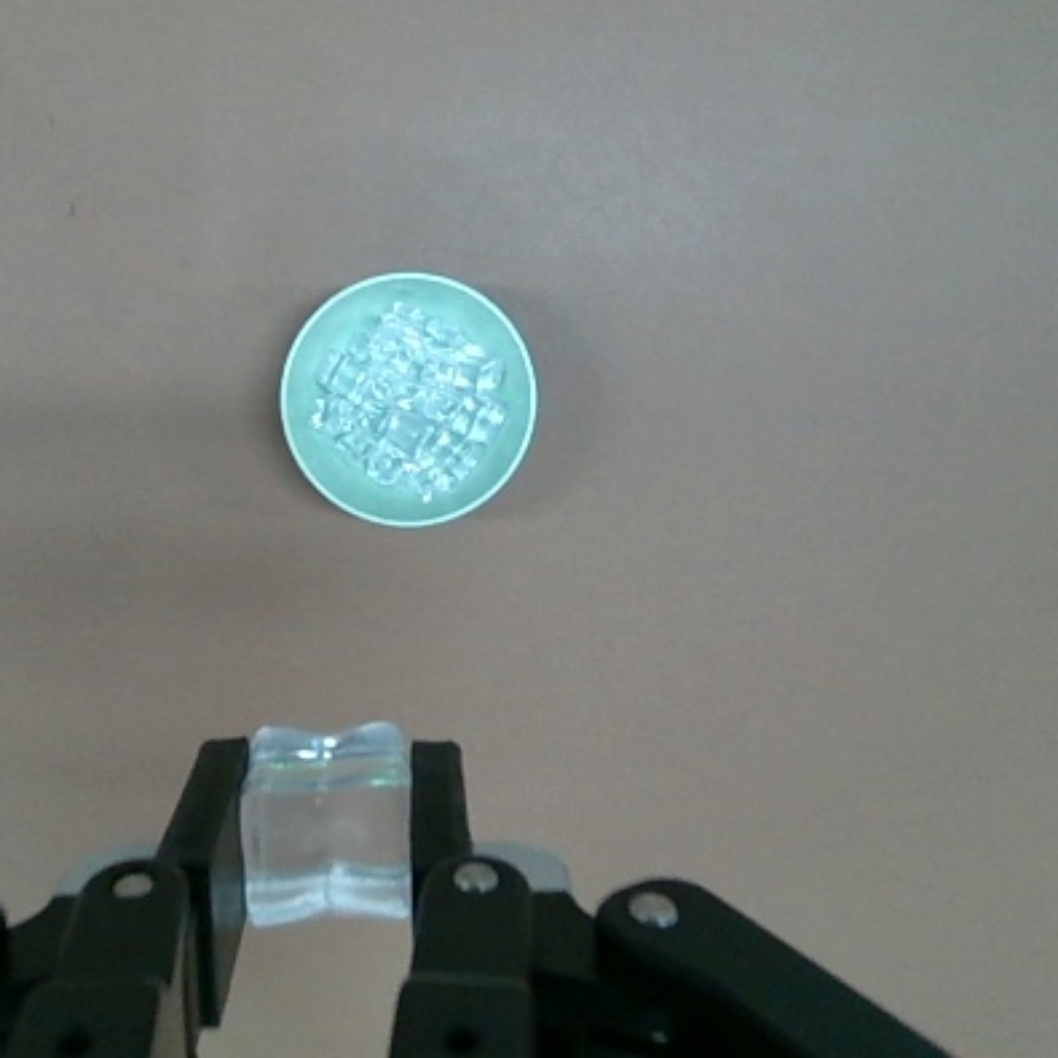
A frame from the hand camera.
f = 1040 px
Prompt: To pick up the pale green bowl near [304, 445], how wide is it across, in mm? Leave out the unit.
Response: 140

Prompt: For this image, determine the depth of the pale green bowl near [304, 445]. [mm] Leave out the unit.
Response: 568

